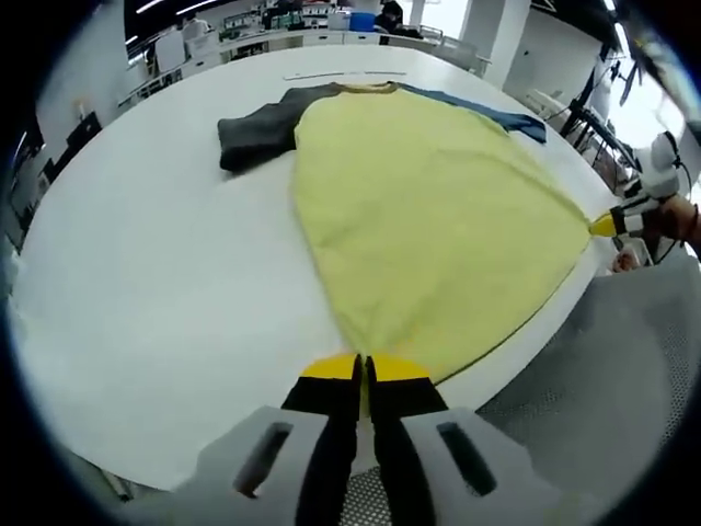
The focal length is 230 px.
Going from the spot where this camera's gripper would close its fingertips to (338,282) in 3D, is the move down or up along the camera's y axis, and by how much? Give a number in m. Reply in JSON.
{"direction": "up", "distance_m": 0.036}

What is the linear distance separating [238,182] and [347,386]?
193mm

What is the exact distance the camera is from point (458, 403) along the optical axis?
0.113 m

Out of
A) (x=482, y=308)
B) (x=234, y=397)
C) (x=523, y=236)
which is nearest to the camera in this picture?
(x=234, y=397)

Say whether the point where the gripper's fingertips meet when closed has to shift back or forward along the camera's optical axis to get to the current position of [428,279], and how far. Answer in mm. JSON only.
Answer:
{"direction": "forward", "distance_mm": 22}

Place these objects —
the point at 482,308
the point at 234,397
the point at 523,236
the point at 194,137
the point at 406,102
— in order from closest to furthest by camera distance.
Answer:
the point at 234,397
the point at 482,308
the point at 523,236
the point at 194,137
the point at 406,102

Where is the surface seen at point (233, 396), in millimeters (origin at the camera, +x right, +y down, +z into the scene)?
(-74, 80, 103)

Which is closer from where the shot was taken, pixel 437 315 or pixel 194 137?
pixel 437 315

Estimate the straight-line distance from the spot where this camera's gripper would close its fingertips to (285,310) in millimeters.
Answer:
48

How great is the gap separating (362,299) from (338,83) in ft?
1.218

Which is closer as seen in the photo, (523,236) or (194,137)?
(523,236)

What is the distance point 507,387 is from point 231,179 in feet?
0.941

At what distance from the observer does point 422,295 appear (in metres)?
0.141

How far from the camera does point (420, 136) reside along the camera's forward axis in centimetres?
23.6

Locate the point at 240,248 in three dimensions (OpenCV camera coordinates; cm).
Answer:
(-8.7, -0.8, 15.1)

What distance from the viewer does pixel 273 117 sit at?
22.0cm

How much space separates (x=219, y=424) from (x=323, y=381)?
0.277ft

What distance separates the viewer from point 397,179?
0.191 m

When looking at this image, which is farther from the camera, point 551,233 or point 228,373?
point 551,233

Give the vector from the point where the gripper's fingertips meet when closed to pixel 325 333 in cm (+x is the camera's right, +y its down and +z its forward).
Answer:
(-1.8, -0.7, 0.5)

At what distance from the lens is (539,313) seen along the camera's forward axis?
0.147m

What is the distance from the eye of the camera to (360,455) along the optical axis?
0.096 m

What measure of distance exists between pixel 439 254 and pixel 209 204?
0.642 ft

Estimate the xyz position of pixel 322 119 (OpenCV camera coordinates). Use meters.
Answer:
(-0.044, -0.158, 0.226)

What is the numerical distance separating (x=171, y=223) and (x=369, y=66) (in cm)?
58.0

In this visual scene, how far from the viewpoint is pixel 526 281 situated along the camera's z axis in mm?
156

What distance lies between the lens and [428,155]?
0.218 m
